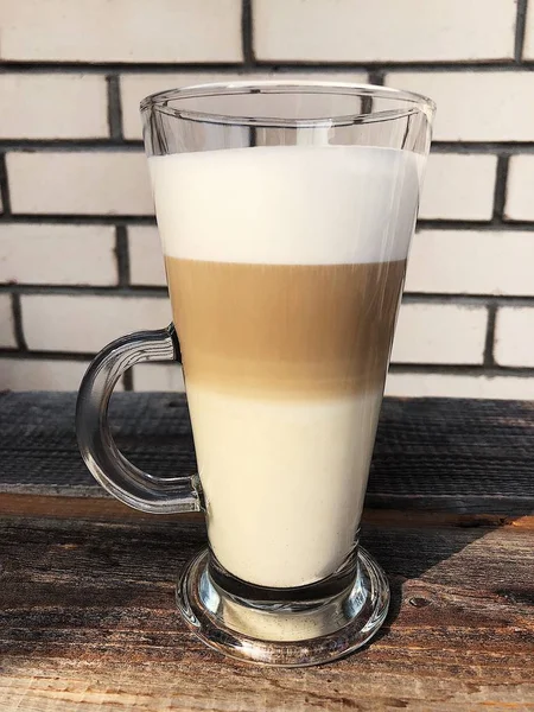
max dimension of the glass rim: 3.2 inches
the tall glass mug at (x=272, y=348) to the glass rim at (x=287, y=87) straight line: 2.8 inches
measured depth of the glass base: 11.6 inches
